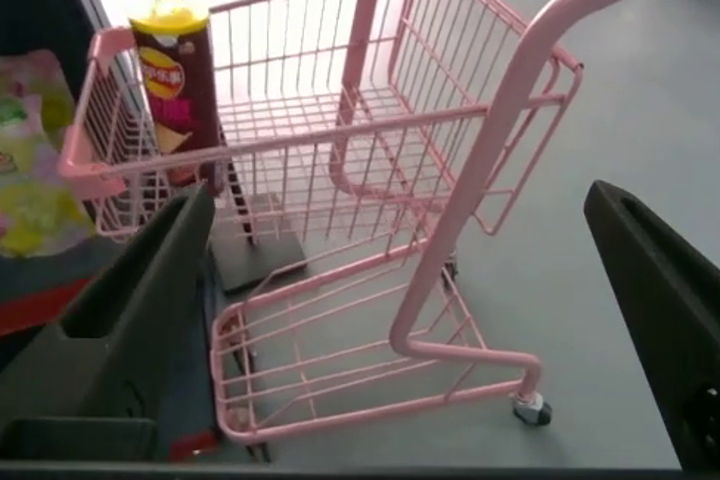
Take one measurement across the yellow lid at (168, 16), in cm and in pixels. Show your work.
Real size: about 5.8 cm
Edge pixels: (137, 16), (207, 16)
Apparent size = 207 - 137 = 70 px
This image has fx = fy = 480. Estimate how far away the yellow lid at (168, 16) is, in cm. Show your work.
Distance = focal length * real size / apparent size = 480 * 5.8 / 70 = 39.8 cm
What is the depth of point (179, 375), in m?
0.92
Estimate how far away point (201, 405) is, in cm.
89.5
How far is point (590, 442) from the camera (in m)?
0.97
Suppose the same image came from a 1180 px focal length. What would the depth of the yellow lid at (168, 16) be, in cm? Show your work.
Distance = focal length * real size / apparent size = 1180 * 5.8 / 70 = 97.8 cm
